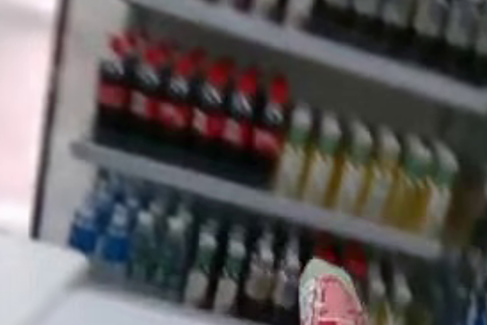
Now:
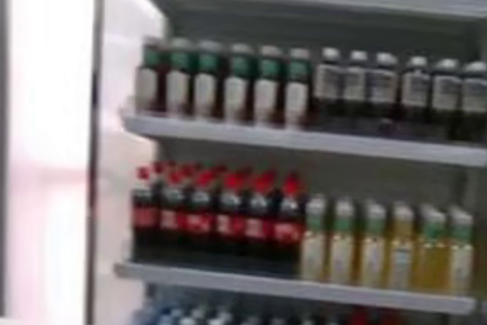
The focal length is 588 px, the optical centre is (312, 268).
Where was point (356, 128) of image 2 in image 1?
[361, 45]
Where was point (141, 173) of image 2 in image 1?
[113, 42]
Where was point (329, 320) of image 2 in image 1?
[291, 236]
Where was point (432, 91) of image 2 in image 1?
[448, 19]
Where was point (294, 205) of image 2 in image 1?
[278, 113]
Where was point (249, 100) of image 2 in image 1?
out of view
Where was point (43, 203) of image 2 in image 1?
out of view
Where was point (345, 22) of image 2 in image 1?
out of view
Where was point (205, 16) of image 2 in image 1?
out of view
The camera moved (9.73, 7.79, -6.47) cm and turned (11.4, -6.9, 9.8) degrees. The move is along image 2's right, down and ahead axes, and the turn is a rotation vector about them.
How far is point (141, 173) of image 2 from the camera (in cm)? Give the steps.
Same point in image 1: (113, 42)
Lens distortion: small
With the camera's turn undone = (113, 42) rotated by (-11.4, 6.9, -9.8) degrees = (174, 201)
Parallax in x = 174 - 141 = 33 px
Pixels from centre = 174 - 312 = -138 px
Depth = (focal length * move right - pixels from centre * move ahead) / parallax = (588 * 9.73 - (-138) * (-6.47)) / 33 = (5721.24 - 892.86) / 33 = 4828.38 / 33 = 146.3 cm
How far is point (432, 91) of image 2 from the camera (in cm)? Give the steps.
Same point in image 1: (448, 19)
Lens distortion: small
With the camera's turn undone = (448, 19) rotated by (-11.4, 6.9, -9.8) degrees = (480, 118)
Parallax in x = 480 - 432 = 48 px
Pixels from centre = 480 - 312 = 168 px
Depth = (focal length * move right - pixels from centre * move ahead) / parallax = (588 * 9.73 - 168 * (-6.47)) / 48 = (5721.24 - (-1086.96)) / 48 = 6808.2 / 48 = 141.8 cm
